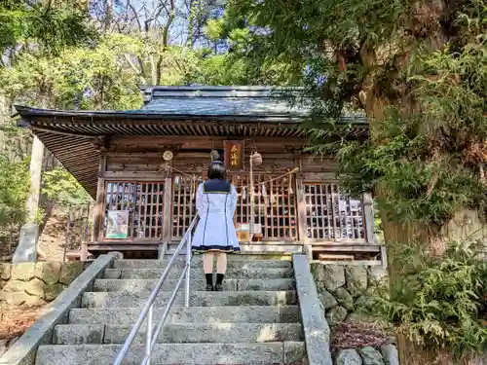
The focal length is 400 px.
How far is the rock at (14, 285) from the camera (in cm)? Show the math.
Opposite edges: (3, 285), (24, 286)
Real size: about 34.6 cm
Size in the image = sqrt((24 - 3)^2 + (286 - 285)^2) = 21 px
Distance = focal length * real size / size in the image = 400 * 34.6 / 21 = 659.0 cm
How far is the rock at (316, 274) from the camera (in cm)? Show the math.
Opposite edges: (318, 262), (320, 286)
Real size: about 38.2 cm
Size in the image = sqrt((320 - 318)^2 + (286 - 262)^2) = 24 px
Distance = focal length * real size / size in the image = 400 * 38.2 / 24 = 636.7 cm
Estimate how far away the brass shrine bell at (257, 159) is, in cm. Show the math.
Opposite edges: (256, 151), (256, 166)
Real size: about 29.6 cm
Size in the image = 166 - 151 = 15 px
Distance = focal length * real size / size in the image = 400 * 29.6 / 15 = 789.3 cm
